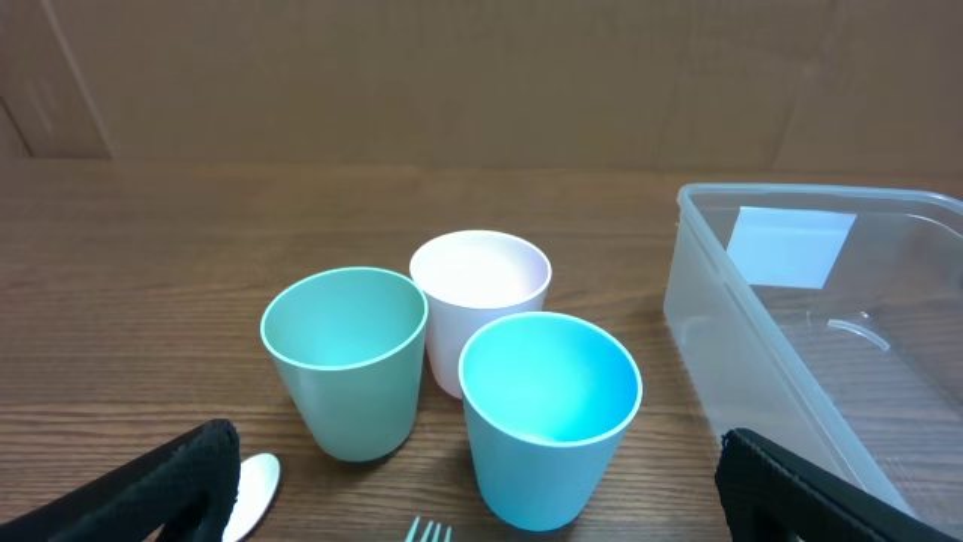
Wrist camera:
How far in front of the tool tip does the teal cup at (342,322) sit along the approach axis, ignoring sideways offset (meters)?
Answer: about 0.165 m
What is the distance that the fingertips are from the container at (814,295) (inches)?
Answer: about 14.6 in
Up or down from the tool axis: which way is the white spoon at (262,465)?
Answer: down
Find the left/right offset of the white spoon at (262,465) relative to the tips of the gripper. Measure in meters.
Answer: left 0.114 m
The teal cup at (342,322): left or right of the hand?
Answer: left
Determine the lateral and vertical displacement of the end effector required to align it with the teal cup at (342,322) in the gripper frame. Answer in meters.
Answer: left 0.079 m, down 0.075 m
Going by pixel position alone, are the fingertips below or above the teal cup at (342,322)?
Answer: below
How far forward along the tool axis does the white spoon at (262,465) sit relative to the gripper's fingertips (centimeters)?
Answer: about 11.1 cm
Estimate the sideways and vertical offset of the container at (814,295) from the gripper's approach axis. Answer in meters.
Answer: right 0.252 m, down 0.105 m
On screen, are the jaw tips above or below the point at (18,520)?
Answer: above
